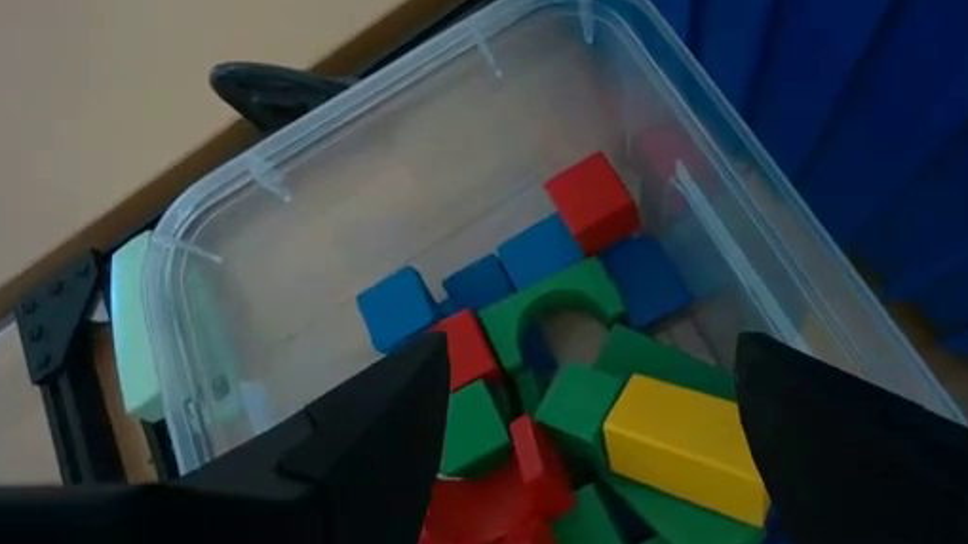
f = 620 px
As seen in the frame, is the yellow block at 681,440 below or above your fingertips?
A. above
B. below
B.

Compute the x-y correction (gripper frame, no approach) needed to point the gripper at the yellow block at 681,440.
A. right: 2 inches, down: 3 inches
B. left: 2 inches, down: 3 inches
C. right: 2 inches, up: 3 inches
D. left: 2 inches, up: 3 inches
A.

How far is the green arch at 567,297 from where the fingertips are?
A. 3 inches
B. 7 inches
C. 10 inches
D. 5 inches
B.

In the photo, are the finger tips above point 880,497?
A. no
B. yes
B.

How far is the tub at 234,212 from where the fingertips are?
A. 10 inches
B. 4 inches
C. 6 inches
C.

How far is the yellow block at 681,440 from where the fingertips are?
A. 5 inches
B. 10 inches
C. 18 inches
A.

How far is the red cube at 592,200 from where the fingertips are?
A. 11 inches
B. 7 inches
B.

